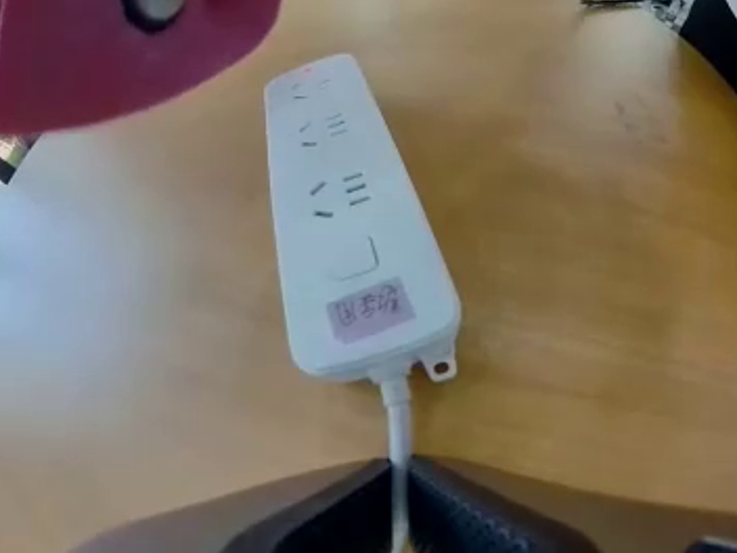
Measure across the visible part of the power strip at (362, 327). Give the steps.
Actual size ≈ 5.3 cm
Endpoints: (289, 351), (457, 298)
Apparent size = √((457 - 289)² + (351 - 298)²) = 176 px
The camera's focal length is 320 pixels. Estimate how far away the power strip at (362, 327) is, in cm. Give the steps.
Distance = focal length × actual size / apparent size = 320 × 5.3 / 176 = 9.6 cm
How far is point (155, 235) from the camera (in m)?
0.164
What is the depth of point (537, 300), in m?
0.115
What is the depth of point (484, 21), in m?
0.195
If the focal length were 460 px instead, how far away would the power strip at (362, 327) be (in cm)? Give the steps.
Distance = focal length × actual size / apparent size = 460 × 5.3 / 176 = 13.9 cm
